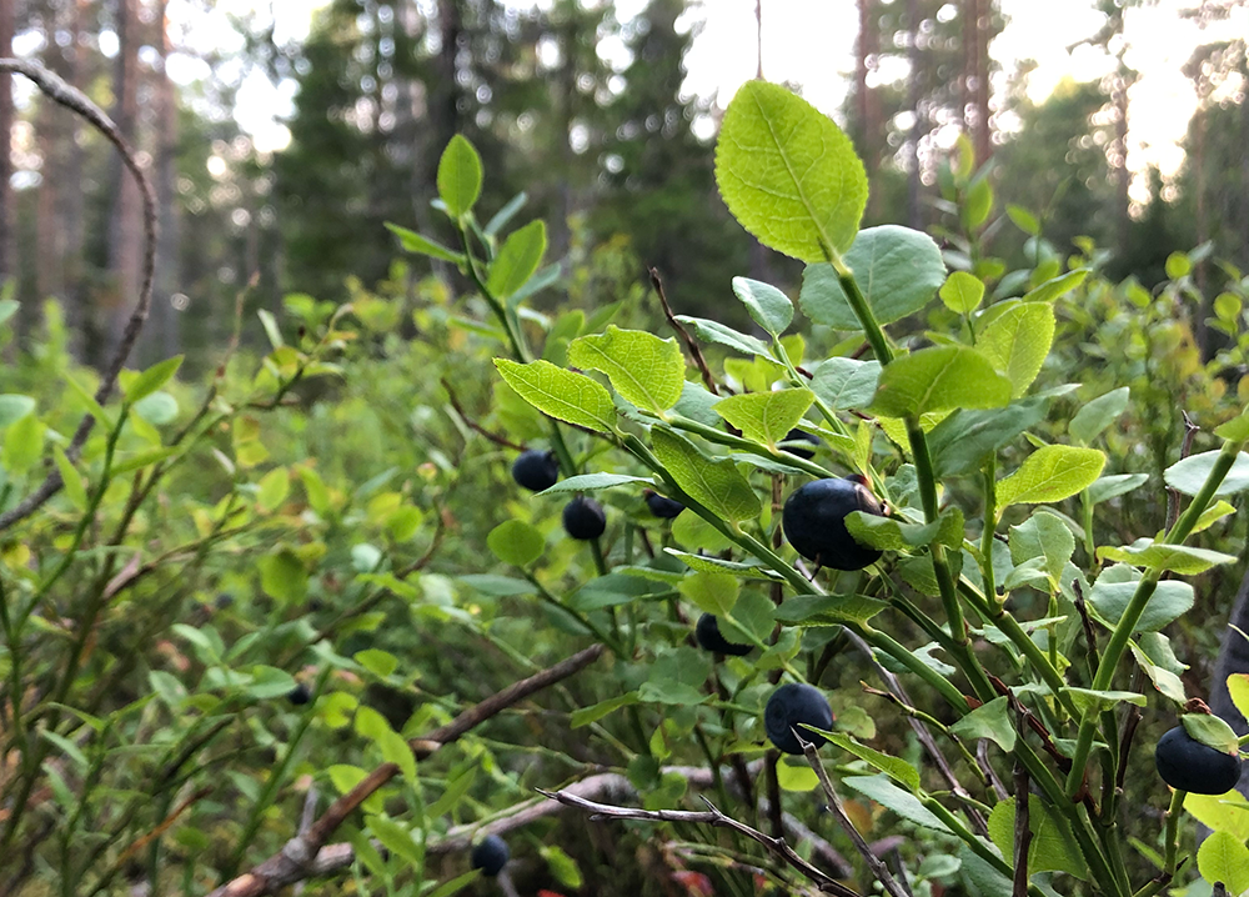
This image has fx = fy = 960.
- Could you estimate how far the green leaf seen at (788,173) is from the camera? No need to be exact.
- 3 inches.
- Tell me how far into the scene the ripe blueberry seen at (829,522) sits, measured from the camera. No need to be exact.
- 4 inches.
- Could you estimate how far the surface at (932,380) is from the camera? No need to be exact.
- 3 inches.
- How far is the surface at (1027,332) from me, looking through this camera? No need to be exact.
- 3 inches.
